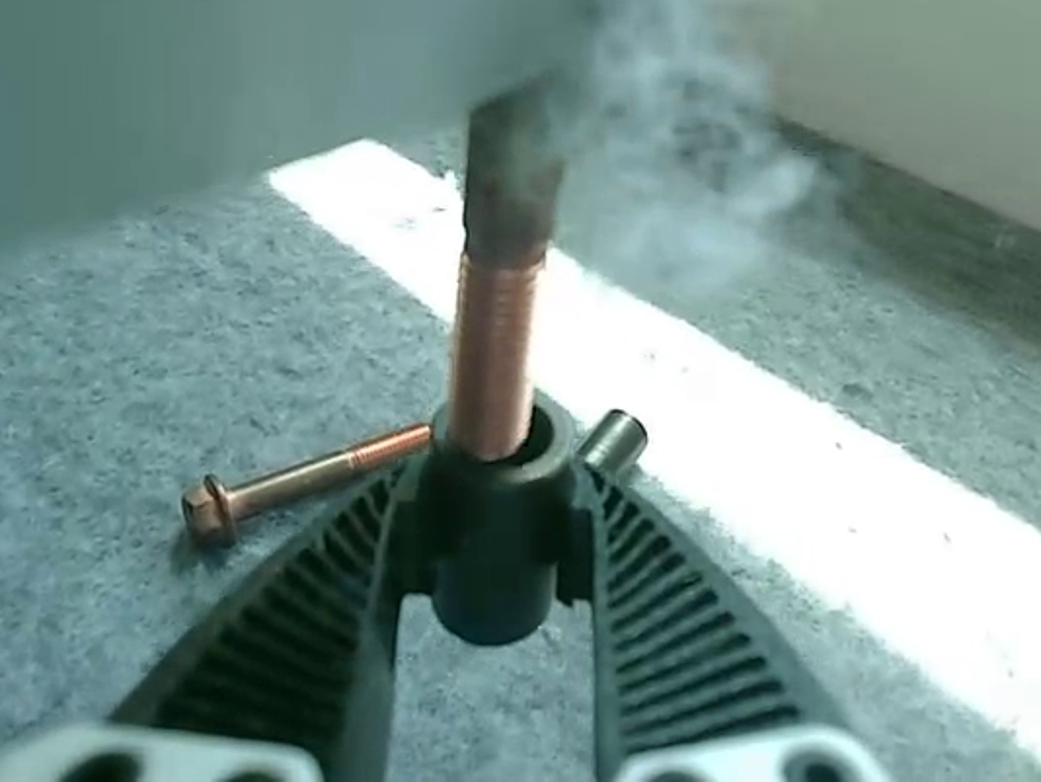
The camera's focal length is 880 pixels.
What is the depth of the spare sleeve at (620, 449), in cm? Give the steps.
Physical size ≈ 1.6 cm
Endpoints: (595, 429), (635, 461)
Size in the image = √((635 − 595)² + (461 − 429)²) = 51 px
Distance = focal length × physical size / size in the image = 880 × 1.6 / 51 = 27.6 cm
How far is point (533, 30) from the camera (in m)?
0.083
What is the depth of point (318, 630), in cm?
9.3
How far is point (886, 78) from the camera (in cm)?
44.5
